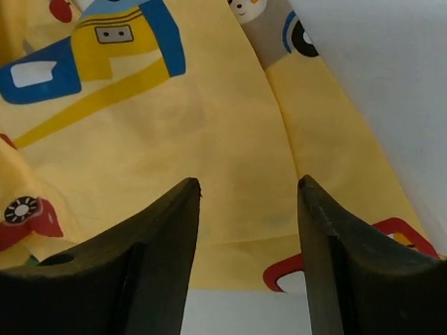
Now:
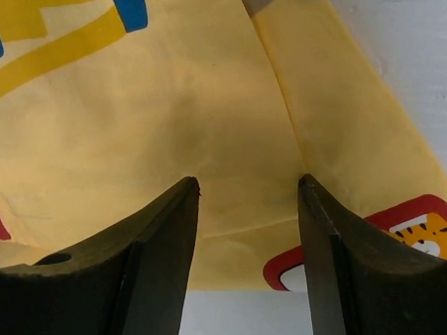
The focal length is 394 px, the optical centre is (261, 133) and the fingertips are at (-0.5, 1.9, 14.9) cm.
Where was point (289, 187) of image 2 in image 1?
[287, 205]
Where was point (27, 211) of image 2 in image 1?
[81, 211]
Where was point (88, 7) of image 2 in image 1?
[143, 57]
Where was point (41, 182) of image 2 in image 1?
[95, 188]
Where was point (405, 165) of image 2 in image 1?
[378, 192]
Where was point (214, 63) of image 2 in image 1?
[233, 103]
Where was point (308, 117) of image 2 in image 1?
[306, 148]
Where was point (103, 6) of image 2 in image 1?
[154, 57]
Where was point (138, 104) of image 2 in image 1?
[174, 131]
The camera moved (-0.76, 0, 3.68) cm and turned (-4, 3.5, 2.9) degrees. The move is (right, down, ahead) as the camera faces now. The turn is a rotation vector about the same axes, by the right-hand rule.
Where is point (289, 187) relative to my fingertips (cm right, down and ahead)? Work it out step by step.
Same point in image 1: (287, 205)
Lens distortion: small
Corrected for the turn = (287, 205) rotated by (4, -3.5, -2.9) degrees = (266, 176)
Parallax in x = 266 - 289 = -23 px
Pixels from centre = 266 - 261 = 5 px
Depth = (focal length * move right - pixels from centre * move ahead) / parallax = (394 * (-0.76) - 5 * 3.68) / (-23) = (-299.44 - 18.4) / (-23) = -317.84 / (-23) = 13.8 cm
Right of the camera = (x - centre x) * depth / focal length = (289 - 261) * 13.8 / 394 = 1.0 cm
Down from the camera = (y - centre y) * depth / focal length = (187 - 133) * 13.8 / 394 = 1.9 cm
Offset = (right, down, depth) - fingertips = (1.0, 1.9, 13.8) - (-0.5, 1.9, 14.9) = (1.5, 0.0, -1.1) cm
Between the fingers? yes
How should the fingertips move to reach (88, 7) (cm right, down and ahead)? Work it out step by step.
Same point in image 1: (143, 57)
Lens distortion: small
Corrected for the turn = (143, 57) rotated by (4, -3.5, -2.9) degrees = (110, 33)
Parallax in y = 33 - 7 = 26 px
Pixels from centre = 33 - 133 = -100 px
Depth = (focal length * move down - pixels from centre * move ahead) / parallax = (394 * 0 - (-100) * 3.68) / 26 = (0 - (-368)) / 26 = 368 / 26 = 14.2 cm
Right of the camera = (x - centre x) * depth / focal length = (88 - 261) * 14.2 / 394 = -6.2 cm
Down from the camera = (y - centre y) * depth / focal length = (7 - 133) * 14.2 / 394 = -4.5 cm
Offset = (right, down, depth) - fingertips = (-6.2, -4.5, 14.2) - (-0.5, 1.9, 14.9) = (-5.7, -6.4, -0.7) cm
Between the fingers? no
